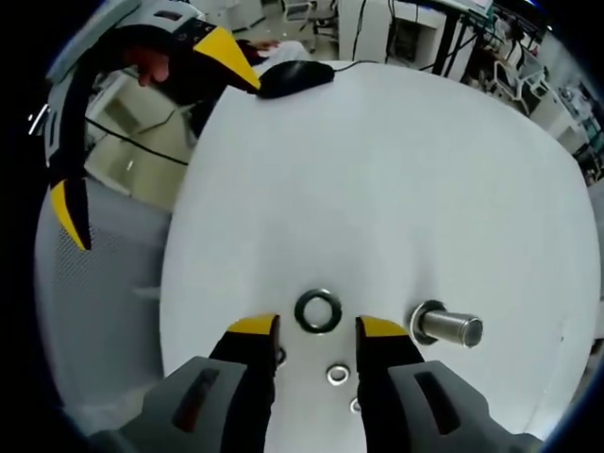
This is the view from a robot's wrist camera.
Of the point at column 268, row 159 and the bolt near column 452, row 327, the one farther from the camera is the point at column 268, row 159.
A string stretched from the large washer near column 300, row 312 to the point at column 456, row 260 would measure 14.3 cm.
The estimated distance from the bolt near column 452, row 327 to the point at column 347, row 354 is 8.3 cm.
Along the camera's viewing axis, the point at column 310, row 147 is 19.1 cm out.
